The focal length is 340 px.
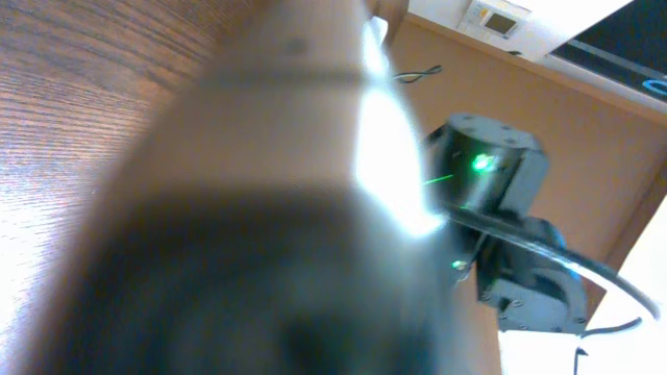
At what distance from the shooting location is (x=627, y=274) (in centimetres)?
89.0

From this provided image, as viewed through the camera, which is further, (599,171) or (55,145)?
(599,171)

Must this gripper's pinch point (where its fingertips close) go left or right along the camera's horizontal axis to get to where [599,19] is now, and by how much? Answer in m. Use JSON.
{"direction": "right", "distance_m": 0.502}

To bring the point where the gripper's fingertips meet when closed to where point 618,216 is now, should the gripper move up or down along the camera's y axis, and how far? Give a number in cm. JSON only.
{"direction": "down", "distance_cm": 4.0}

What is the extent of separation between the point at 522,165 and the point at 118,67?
231 millimetres

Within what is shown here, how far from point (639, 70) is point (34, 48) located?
1.06m

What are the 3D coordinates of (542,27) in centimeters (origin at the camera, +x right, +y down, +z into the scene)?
(45.0, -34.9, 72.6)

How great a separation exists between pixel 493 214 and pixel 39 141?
25.4cm

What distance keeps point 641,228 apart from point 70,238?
1173 millimetres

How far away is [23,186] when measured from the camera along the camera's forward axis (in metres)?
0.13

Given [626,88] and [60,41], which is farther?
[626,88]

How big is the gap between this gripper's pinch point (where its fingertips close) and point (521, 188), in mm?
186

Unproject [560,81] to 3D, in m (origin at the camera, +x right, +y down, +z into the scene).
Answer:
(0.588, -0.278, 0.874)

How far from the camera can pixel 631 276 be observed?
88.9cm

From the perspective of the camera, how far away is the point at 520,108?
0.90m

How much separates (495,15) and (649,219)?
664 millimetres

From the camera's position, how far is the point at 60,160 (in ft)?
0.47

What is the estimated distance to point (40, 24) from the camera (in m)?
0.11

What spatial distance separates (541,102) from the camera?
0.89 m

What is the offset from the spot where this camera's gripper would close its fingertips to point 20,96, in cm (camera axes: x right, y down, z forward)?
(-10.9, -6.6, 2.2)

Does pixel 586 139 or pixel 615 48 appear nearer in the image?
pixel 615 48

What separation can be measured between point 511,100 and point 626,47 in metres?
0.25

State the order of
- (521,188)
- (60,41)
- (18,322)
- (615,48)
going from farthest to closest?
(615,48)
(521,188)
(18,322)
(60,41)

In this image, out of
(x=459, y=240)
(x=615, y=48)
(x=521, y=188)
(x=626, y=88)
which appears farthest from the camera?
(x=626, y=88)

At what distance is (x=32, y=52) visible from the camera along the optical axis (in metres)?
0.12

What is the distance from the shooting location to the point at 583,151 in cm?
87.9

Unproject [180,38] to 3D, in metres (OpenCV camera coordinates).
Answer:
(-0.081, -0.079, 0.176)
